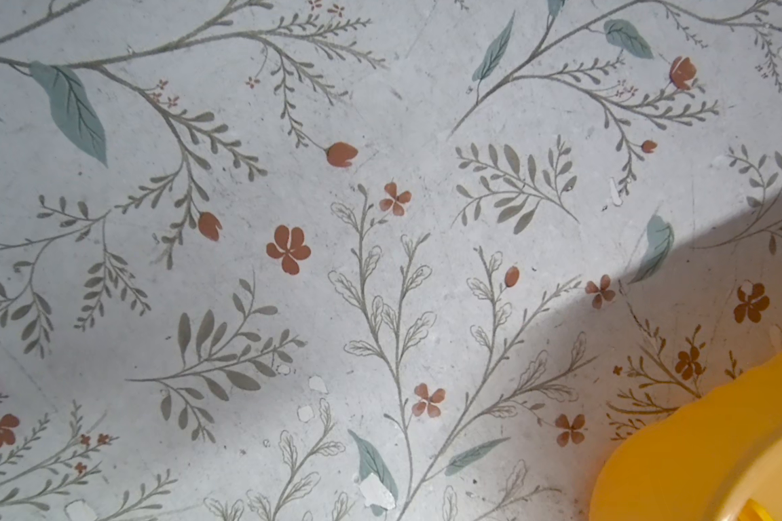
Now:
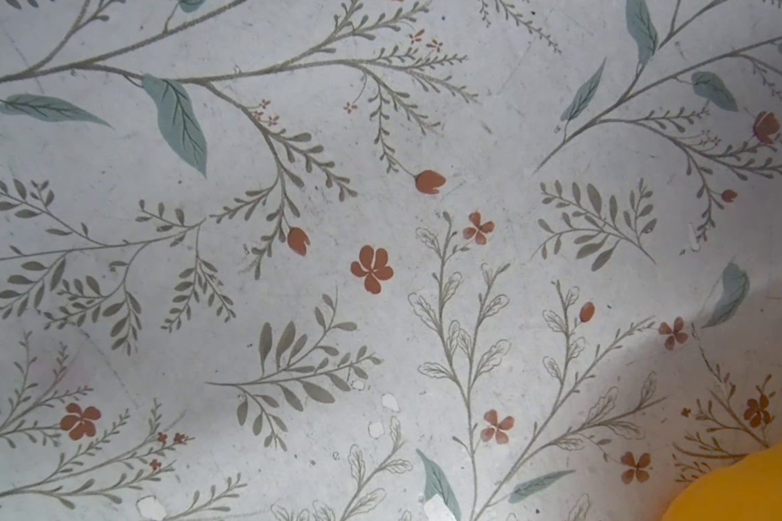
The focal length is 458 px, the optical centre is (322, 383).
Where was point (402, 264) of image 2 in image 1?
[319, 242]
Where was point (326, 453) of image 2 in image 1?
[256, 441]
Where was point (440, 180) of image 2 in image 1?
[352, 152]
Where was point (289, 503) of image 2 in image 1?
[222, 494]
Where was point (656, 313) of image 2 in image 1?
[582, 272]
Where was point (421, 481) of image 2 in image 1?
[355, 462]
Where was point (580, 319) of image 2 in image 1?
[505, 284]
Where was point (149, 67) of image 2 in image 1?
[36, 54]
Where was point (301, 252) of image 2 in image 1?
[214, 237]
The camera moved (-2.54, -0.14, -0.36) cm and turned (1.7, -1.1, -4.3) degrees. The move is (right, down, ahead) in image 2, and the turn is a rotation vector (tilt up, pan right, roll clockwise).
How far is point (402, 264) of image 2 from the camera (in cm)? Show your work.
In image 1: (319, 242)
Lens distortion: small, but non-square pixels can throw off triangulation
Depth ≈ 18.1 cm
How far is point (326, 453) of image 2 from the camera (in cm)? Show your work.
In image 1: (256, 441)
Lens distortion: small
Corrected for the turn = (256, 441) rotated by (-1.7, 1.1, 4.3) degrees = (260, 450)
Shift in x = 260 - 326 = -66 px
Pixels from centre = 260 - 322 = -62 px
Depth = (focal length · move right - pixels from centre · move ahead) / shift = (458 · (-2.54) - (-62) · (-0.36)) / (-66) = (-1163.32 - 22.32) / (-66) = -1185.64 / (-66) = 18.0 cm
